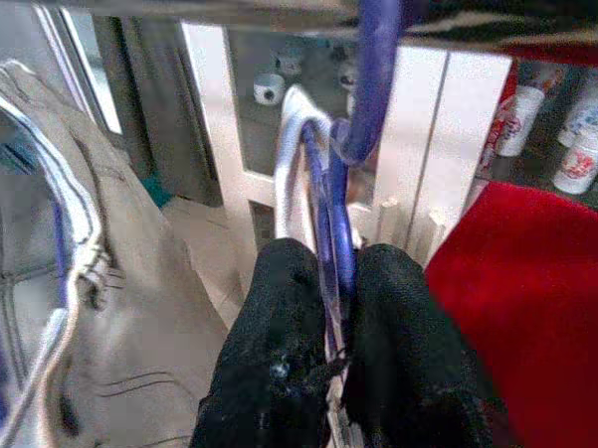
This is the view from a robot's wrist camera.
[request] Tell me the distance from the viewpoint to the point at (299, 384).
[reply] In camera coordinates, the point at (299, 384) has a depth of 0.061 metres.
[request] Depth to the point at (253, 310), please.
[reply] The camera sees the point at (253, 310) at a depth of 0.068 metres.
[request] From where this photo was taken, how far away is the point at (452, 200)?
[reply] The point at (452, 200) is at a depth of 0.510 metres.
